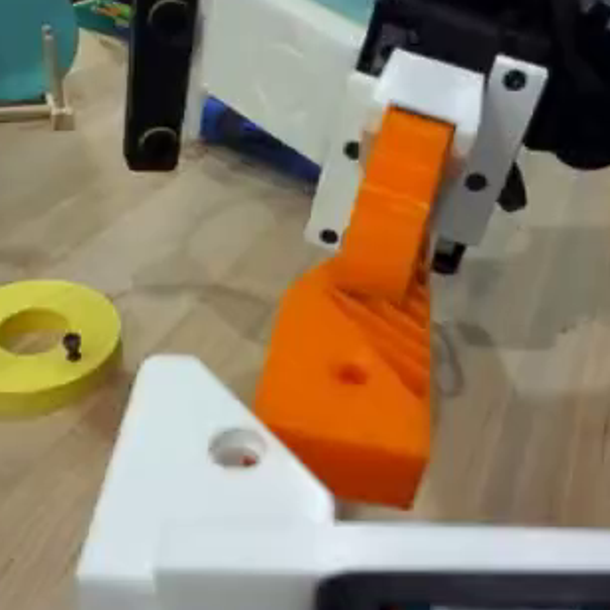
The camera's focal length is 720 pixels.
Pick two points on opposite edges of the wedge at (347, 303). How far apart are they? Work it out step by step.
Physical span: about 3.8 cm
Edges: (282, 299), (428, 310)
Span in pixels = sqrt((428 - 282)^2 + (310 - 299)^2) = 146 px
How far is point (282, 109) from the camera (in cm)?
30.7
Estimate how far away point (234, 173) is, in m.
0.574
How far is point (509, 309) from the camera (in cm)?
47.1
